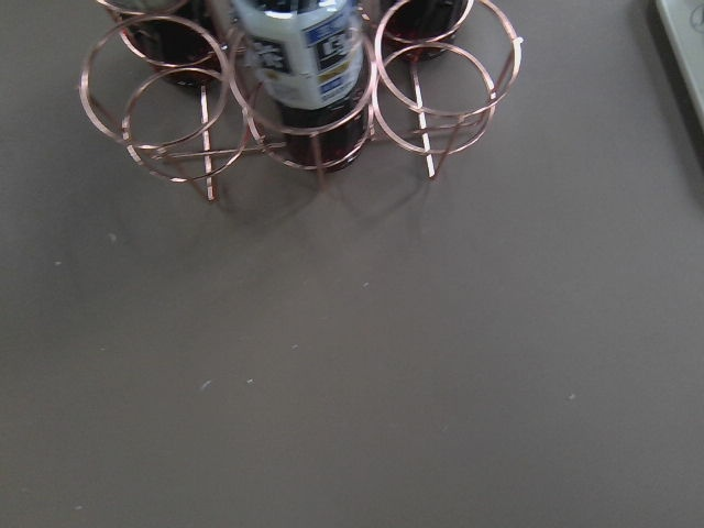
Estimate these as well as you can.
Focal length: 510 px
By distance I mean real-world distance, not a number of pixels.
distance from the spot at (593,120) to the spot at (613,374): 20.7 cm
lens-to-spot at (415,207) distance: 40.8 cm
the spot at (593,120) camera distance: 42.5 cm
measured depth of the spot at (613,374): 39.1 cm
